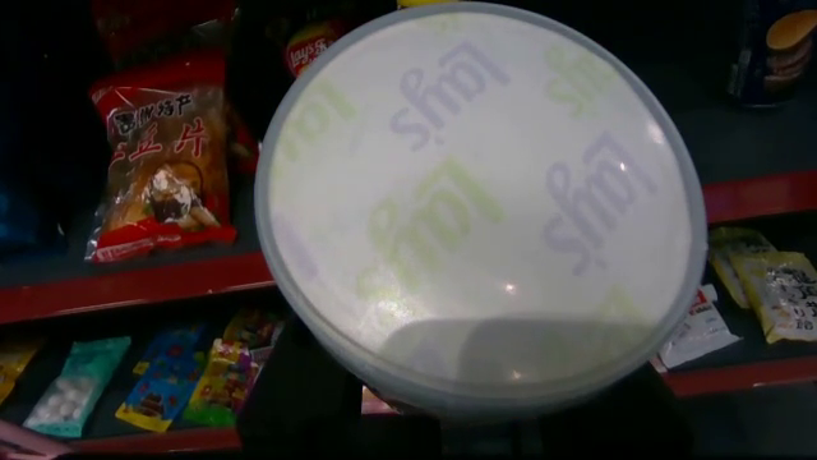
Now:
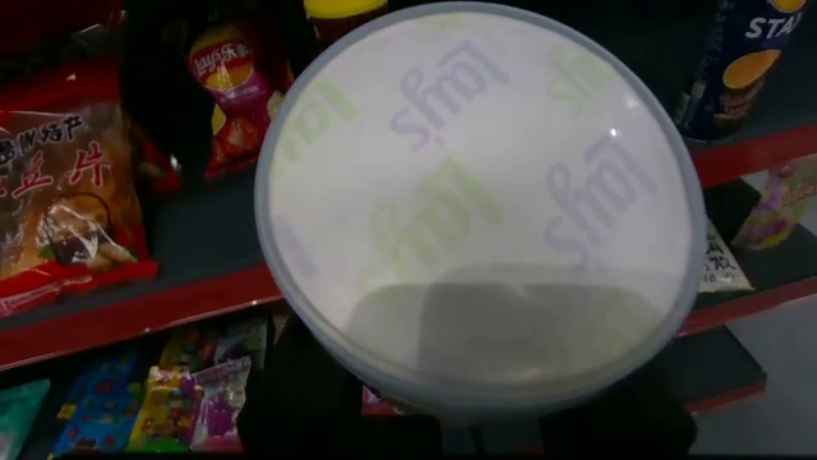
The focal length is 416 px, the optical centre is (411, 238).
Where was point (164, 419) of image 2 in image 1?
[220, 388]
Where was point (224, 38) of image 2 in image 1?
[318, 34]
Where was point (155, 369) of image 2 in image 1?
[218, 342]
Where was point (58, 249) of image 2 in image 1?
[157, 208]
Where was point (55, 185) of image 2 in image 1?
[163, 153]
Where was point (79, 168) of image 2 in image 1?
[184, 139]
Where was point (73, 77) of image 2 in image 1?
[188, 63]
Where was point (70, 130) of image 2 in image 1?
[181, 107]
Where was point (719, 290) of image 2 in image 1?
[815, 340]
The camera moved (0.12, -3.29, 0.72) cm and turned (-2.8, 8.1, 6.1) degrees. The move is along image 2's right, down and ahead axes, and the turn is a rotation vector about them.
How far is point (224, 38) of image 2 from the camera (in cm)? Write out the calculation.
Same point in image 1: (318, 34)
Lens distortion: small
Without the rotation = (318, 34) rotated by (2.8, -8.1, -6.1) degrees = (226, 13)
Parallax in y = 13 - 38 = -25 px
Pixels from centre = 13 - 238 = -225 px
Depth = (focal length × move down - pixels from centre × move ahead) / parallax = (416 × (-3.29) - (-225) × 0.72) / (-25) = (-1368.64 - (-162)) / (-25) = -1206.64 / (-25) = 48.3 cm
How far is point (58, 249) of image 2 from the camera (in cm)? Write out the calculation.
Same point in image 1: (157, 208)
Lens distortion: small
Without the rotation = (157, 208) rotated by (2.8, -8.1, -6.1) degrees = (64, 217)
Parallax in y = 217 - 249 = -32 px
Pixels from centre = 217 - 238 = -21 px
Depth = (focal length × move down - pixels from centre × move ahead) / parallax = (416 × (-3.29) - (-21) × 0.72) / (-32) = (-1368.64 - (-15.12)) / (-32) = -1353.52 / (-32) = 42.3 cm
